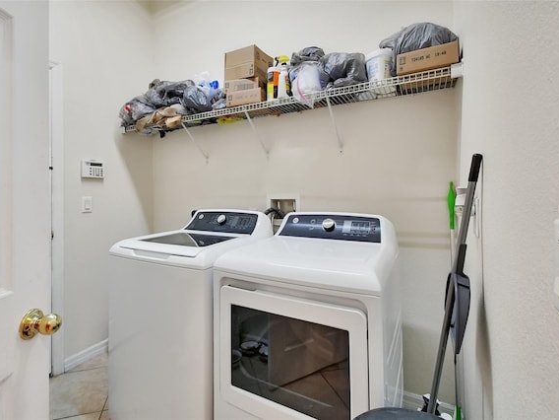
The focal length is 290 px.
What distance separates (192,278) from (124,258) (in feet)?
1.48

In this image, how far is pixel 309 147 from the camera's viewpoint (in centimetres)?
205

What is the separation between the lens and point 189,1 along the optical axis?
258 centimetres

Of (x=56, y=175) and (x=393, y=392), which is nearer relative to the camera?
(x=393, y=392)

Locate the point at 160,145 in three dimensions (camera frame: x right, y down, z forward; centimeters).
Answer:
(-115, -62, 275)

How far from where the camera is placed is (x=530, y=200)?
535 millimetres

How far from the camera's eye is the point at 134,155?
2.61m

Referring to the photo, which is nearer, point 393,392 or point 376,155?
point 393,392

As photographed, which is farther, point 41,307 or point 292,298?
point 292,298

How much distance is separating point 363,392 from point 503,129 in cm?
85

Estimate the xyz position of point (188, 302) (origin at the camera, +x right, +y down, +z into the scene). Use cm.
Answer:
(-39, 39, 122)

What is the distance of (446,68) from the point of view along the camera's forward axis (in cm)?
139

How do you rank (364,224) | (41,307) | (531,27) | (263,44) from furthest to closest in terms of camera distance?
(263,44) > (364,224) > (41,307) > (531,27)

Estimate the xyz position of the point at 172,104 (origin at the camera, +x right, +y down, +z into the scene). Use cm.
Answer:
(-81, -80, 217)

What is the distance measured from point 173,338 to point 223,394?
0.31m

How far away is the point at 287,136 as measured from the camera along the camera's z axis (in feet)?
6.95

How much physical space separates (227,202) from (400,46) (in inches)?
62.5

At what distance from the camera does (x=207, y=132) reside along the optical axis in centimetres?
247

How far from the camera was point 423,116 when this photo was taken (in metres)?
1.71

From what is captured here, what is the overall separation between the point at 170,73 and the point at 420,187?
2410 millimetres

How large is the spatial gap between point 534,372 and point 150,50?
11.0 ft

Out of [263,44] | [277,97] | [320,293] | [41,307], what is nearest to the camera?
[41,307]

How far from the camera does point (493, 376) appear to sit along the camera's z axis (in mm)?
790
